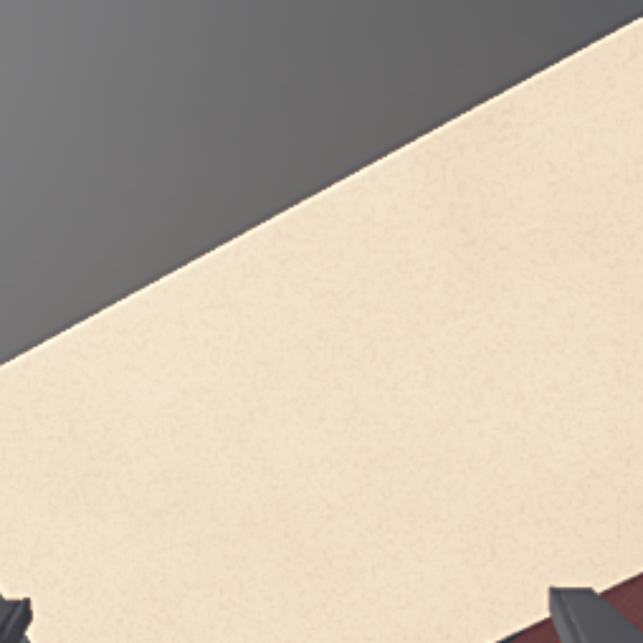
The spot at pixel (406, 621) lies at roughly 24.3cm from the camera.
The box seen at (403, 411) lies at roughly 23.8cm from the camera.
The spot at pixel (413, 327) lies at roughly 23.5cm from the camera.
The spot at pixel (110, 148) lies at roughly 31.4cm from the camera.
